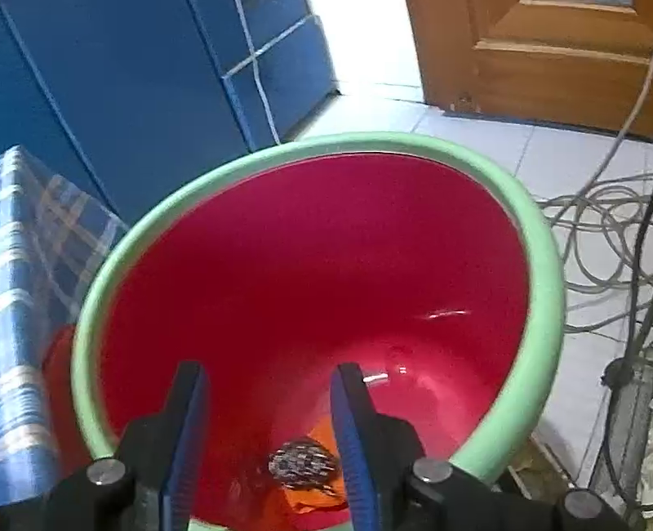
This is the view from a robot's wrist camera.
> Estimate the distance between the camera and the spot at pixel column 473, row 389. Reply in plain English.
The spot at pixel column 473, row 389 appears at a camera distance of 0.403 m.
> How far off is the spot at pixel column 553, row 149 from whoever took this picture? Reply in plain English.
Along the camera's viewing axis, the spot at pixel column 553, row 149 is 1.068 m out.
> does the spot at pixel column 114, row 185 exceed 2 m in distance from the camera
Nope
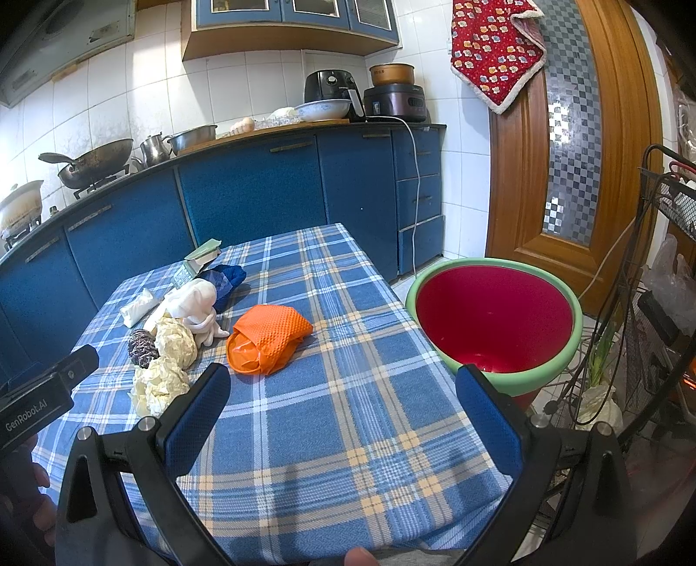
> Estimate the distance between the camera and the spot at pixel column 185, row 456. Reply in plain English.
The spot at pixel column 185, row 456 appears at a camera distance of 0.061 m.
> How far off is the spot at pixel column 387, row 430 from whoever took this picture? Reply in plain English.
Along the camera's viewing axis, the spot at pixel column 387, row 430 is 0.171 m out.
> does the spot at pixel column 529, row 162 exceed 2 m in distance from the camera
Nope
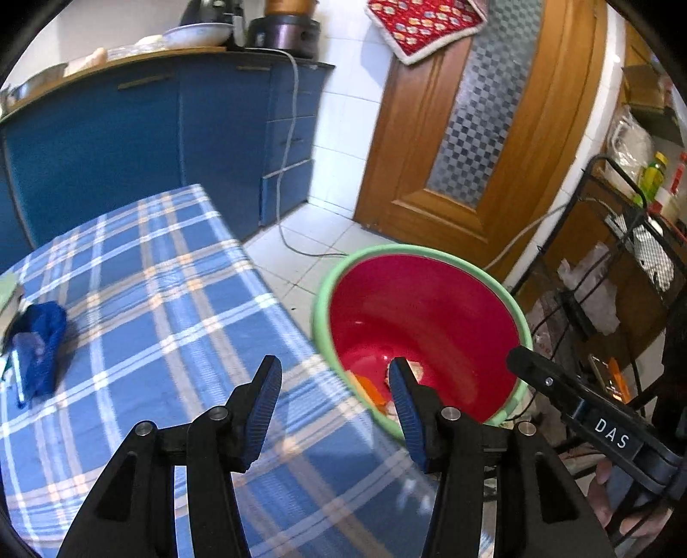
> Estimate the distance between the camera and the spot at pixel column 190, row 335. Reply in plain English.
The spot at pixel column 190, row 335 appears at a camera distance of 0.174 m.
> How far off is the spot at pixel column 501, row 292 from whoever took this picture? Reply in plain English.
Along the camera's viewing axis, the spot at pixel column 501, row 292 is 0.289 m out.
> does the spot at pixel column 144, row 325 exceed 0.33 m in distance from the camera
Nope
